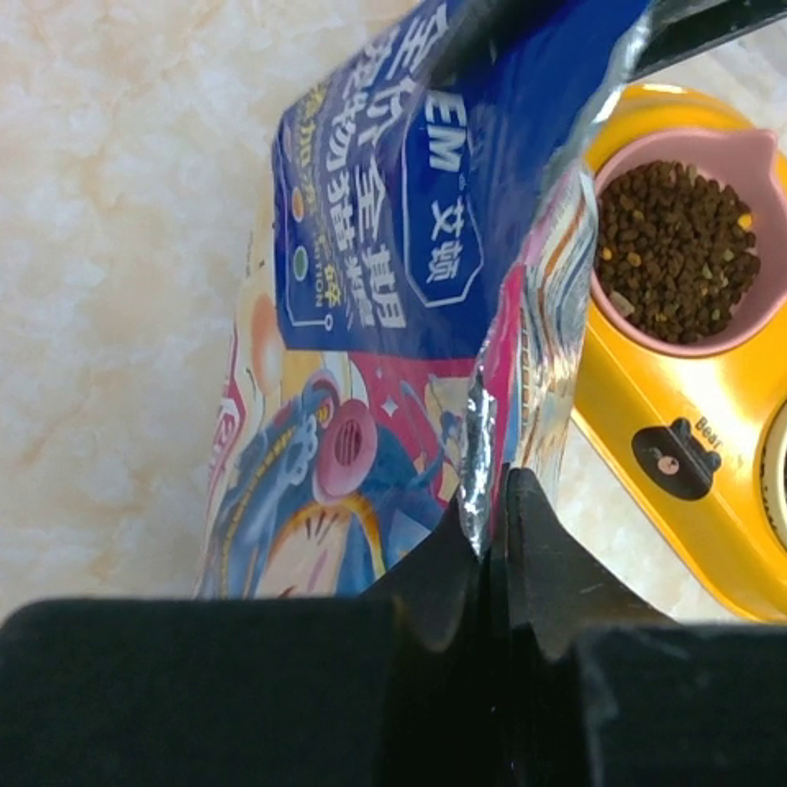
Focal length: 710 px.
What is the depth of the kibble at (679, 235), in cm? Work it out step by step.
Actual size ≈ 10.8 cm
Opposite edges: (672, 343), (685, 166)
Size in pixels = √((685 − 672)² + (343 − 166)²) = 177 px
Distance = focal length × actual size / size in pixels = 710 × 10.8 / 177 = 43.3 cm
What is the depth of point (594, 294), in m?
0.388
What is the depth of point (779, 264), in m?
0.413
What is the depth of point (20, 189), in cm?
38.8
